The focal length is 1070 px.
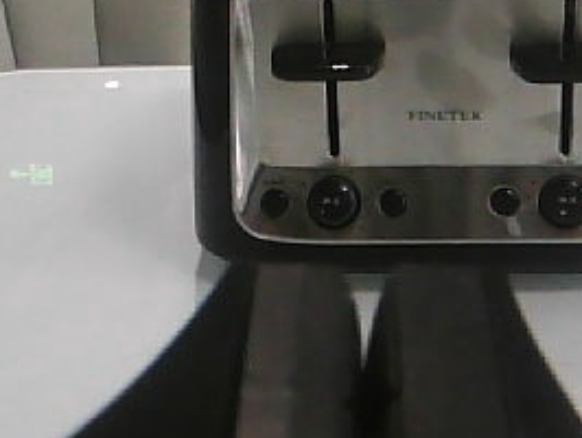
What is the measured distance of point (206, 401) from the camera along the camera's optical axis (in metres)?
0.092

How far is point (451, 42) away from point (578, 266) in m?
0.131

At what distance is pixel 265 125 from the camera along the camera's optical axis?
538 mm

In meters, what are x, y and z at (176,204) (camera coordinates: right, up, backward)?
(-0.071, 0.009, -0.678)

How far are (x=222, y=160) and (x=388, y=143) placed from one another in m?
0.084

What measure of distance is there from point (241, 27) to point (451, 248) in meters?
0.152

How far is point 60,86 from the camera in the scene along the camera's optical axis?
2.994 ft

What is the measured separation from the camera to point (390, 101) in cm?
52.6

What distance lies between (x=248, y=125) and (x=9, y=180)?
25.1 centimetres

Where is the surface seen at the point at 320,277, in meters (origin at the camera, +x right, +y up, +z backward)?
(0.003, -0.006, -0.113)

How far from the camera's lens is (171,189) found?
701mm

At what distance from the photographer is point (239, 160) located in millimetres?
542

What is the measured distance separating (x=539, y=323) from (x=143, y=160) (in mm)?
330

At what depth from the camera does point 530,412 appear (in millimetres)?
91

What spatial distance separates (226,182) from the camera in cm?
54.9

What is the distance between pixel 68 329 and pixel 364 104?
18.2 centimetres

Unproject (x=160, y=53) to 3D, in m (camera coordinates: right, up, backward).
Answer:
(-0.205, 0.260, -1.692)

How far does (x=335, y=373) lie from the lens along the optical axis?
9.8cm
